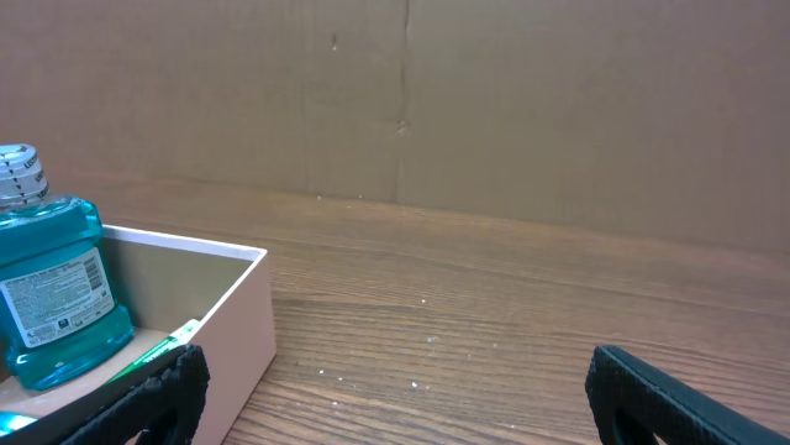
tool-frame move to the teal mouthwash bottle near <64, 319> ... 23.5 centimeters to the left / 11.1 centimeters down / 15.6 centimeters forward
